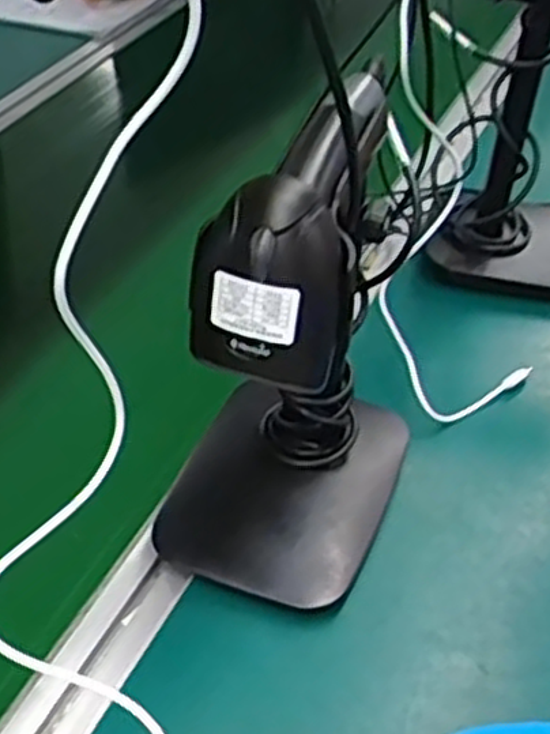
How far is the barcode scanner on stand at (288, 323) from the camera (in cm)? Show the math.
Endpoints: (329, 95), (257, 599)
Real span ≈ 26.8 cm
Span in pixels = √((329 - 257)² + (599 - 95)²) = 509 px
Focal length ≈ 910 px
Depth = focal length · real span / span in pixels = 910 · 26.8 / 509 = 47.9 cm
